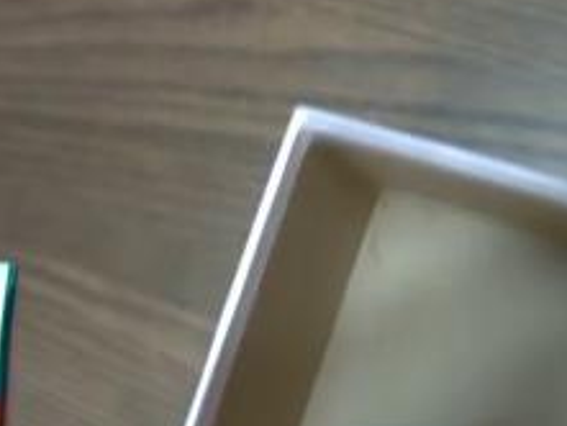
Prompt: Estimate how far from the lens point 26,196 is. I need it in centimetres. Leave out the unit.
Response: 34.2

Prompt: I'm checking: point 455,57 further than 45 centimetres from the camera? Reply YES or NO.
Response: NO

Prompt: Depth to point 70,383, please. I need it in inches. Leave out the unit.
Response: 12.8

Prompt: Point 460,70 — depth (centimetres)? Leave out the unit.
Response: 29.7

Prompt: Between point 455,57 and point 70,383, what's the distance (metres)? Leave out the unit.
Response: 0.188

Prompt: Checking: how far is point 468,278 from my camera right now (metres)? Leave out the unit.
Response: 0.285

